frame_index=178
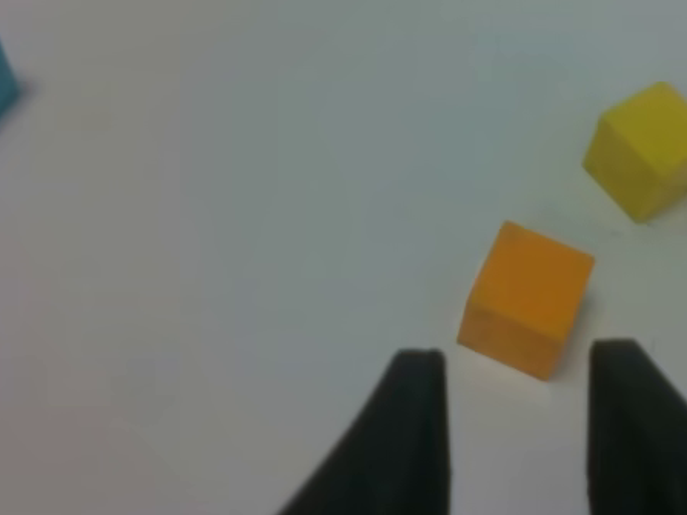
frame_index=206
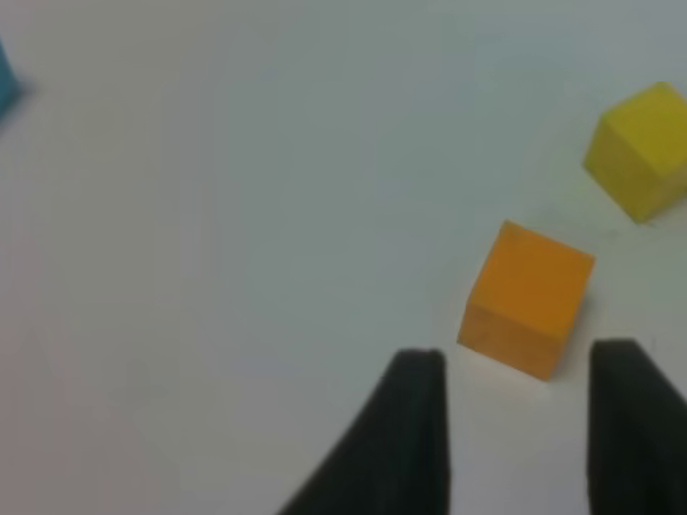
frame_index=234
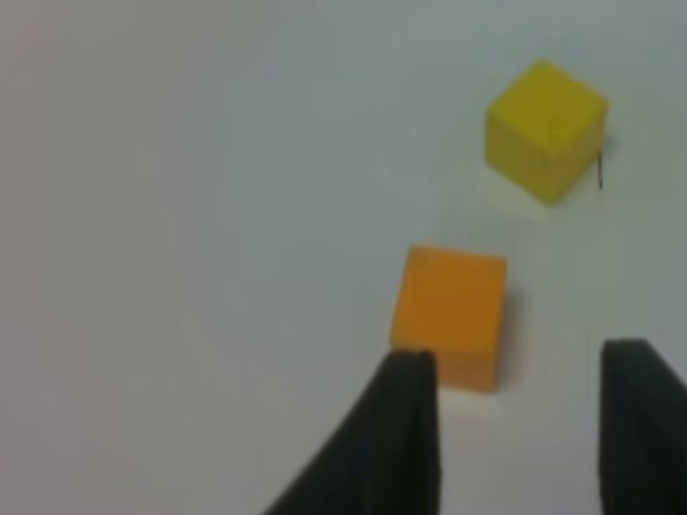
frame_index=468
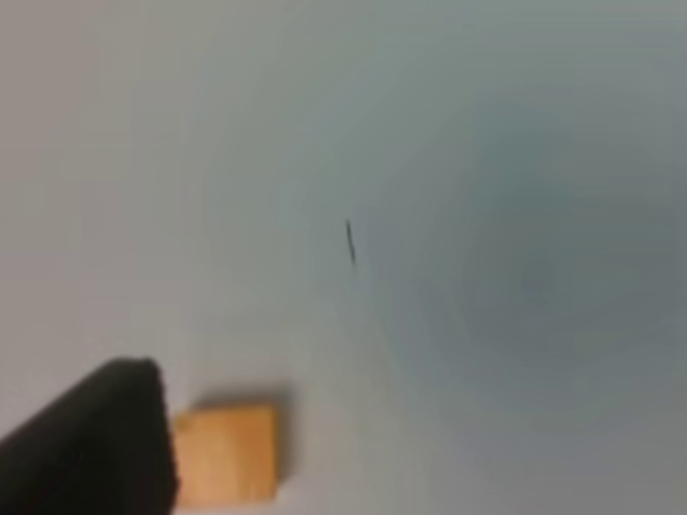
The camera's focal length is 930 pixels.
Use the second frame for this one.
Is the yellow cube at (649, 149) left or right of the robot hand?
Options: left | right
right
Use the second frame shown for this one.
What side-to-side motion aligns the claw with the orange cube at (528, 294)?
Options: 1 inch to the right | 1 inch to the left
1 inch to the right
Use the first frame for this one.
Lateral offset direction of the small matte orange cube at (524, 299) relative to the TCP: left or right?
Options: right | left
right
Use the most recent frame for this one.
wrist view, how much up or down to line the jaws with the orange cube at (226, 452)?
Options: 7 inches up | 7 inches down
7 inches down
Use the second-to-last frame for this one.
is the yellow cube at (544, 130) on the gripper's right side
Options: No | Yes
Yes
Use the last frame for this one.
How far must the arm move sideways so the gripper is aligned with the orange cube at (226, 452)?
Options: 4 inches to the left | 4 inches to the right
4 inches to the left
